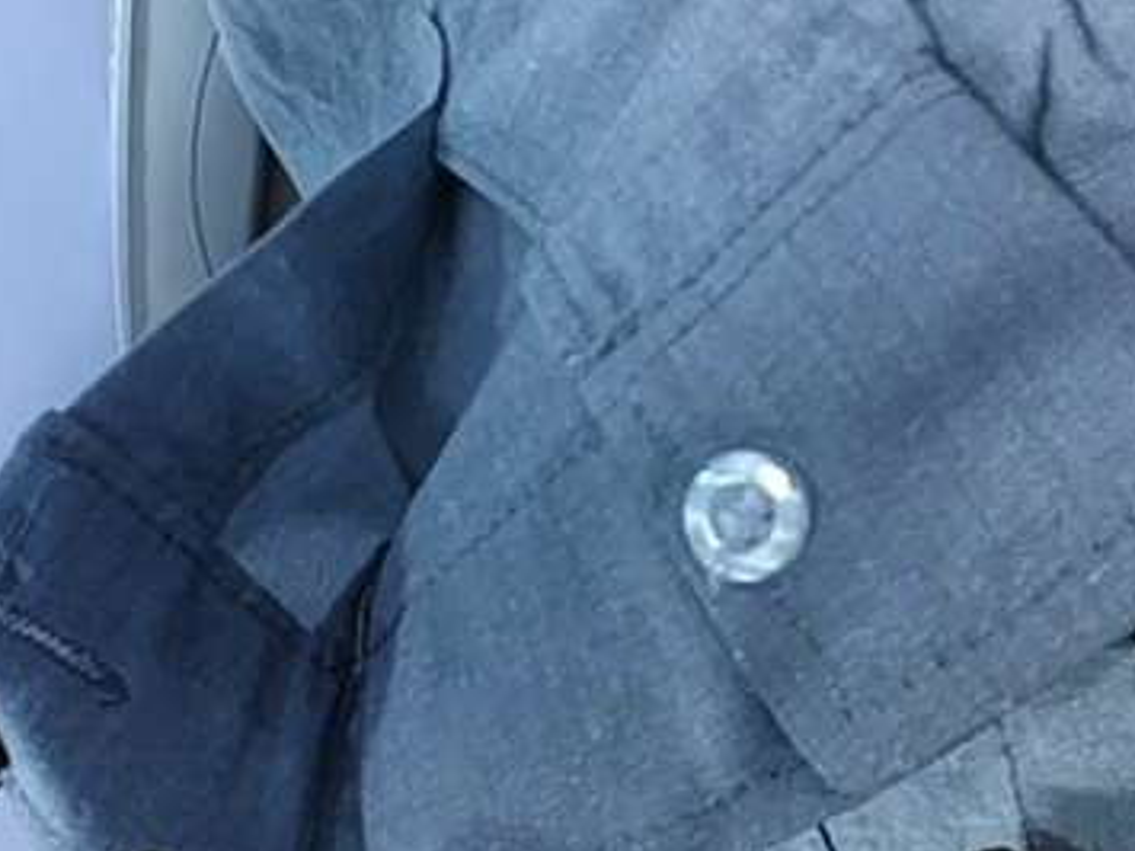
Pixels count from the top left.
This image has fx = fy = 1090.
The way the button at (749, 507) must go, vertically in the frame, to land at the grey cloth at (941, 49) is up.
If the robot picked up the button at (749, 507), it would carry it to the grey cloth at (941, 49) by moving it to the right in the frame.
